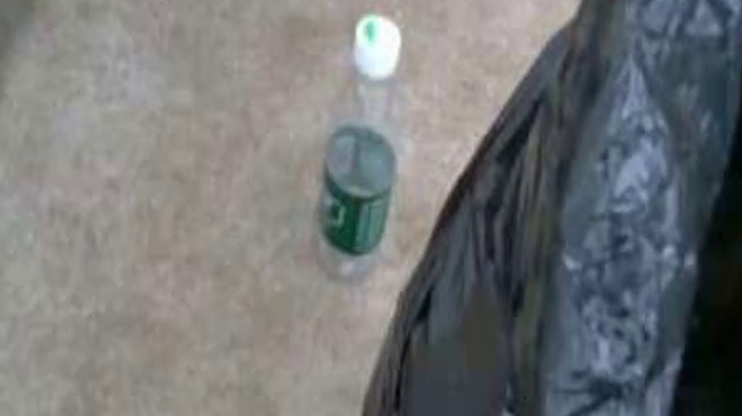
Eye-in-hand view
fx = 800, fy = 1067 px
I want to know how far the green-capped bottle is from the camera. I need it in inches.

23.9 inches

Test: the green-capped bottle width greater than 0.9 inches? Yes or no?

Yes

